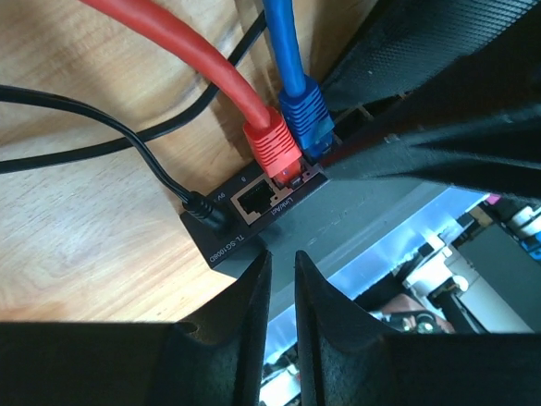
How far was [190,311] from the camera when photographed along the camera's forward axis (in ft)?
0.765

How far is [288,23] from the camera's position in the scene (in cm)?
8.0

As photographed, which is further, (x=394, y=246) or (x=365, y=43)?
(x=394, y=246)

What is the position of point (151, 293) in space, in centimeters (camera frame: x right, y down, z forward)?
(-5.8, 4.4, 17.7)

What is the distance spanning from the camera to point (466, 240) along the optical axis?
4.196m

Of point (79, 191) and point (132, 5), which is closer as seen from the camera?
point (132, 5)

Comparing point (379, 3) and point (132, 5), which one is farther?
point (379, 3)

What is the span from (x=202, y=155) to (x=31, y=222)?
0.168 ft

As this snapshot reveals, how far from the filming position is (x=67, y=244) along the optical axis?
11.4 cm

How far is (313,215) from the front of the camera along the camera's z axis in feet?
0.470

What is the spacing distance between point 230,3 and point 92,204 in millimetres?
67

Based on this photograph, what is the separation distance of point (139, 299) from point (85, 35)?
5.26 inches

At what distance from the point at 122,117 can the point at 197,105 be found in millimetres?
19

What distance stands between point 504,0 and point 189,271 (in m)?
0.162

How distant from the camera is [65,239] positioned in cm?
11.2

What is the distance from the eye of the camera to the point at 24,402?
0.029m

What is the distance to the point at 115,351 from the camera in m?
0.032

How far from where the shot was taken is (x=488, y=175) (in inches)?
3.90

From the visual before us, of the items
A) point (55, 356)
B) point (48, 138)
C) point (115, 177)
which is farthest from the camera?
point (115, 177)

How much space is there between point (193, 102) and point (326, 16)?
1.76 inches

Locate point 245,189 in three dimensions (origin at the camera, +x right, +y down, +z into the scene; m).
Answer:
(-0.009, -0.005, 0.134)

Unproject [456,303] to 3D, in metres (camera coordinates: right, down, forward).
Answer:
(0.531, 0.288, 1.003)

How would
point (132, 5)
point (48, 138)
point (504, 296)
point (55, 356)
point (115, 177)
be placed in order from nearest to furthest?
point (55, 356), point (132, 5), point (48, 138), point (115, 177), point (504, 296)
